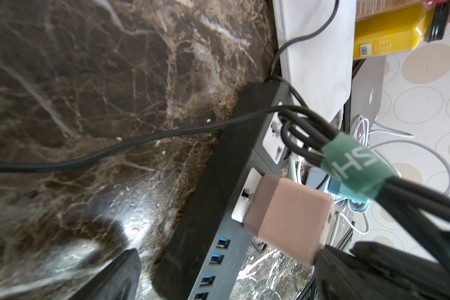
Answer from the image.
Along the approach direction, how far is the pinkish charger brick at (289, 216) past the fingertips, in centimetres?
1.9 cm
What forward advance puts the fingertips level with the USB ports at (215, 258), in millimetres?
13 mm
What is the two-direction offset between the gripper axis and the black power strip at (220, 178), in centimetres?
left by 0.2 cm / up by 2.3 cm
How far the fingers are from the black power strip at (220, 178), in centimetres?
4.5 cm
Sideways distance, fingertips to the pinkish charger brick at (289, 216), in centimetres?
right by 4.0 cm
